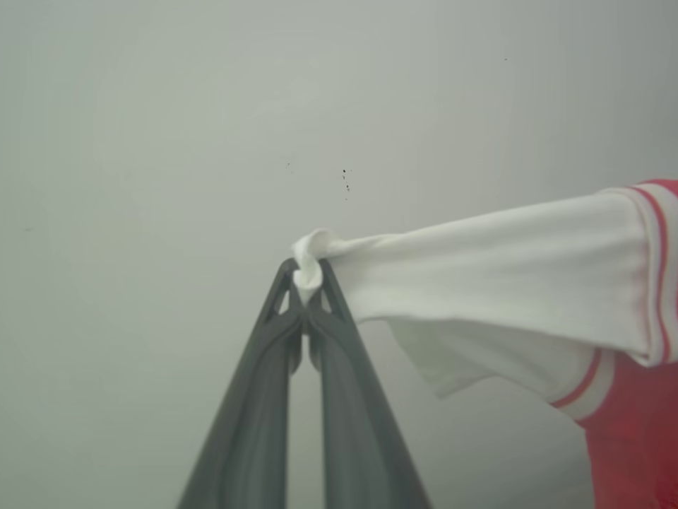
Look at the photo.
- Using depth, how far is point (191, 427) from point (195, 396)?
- Roughly 2.2 inches
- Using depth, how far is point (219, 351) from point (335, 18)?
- Roughly 22.6 inches
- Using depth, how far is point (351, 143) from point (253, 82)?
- Roughly 7.2 inches
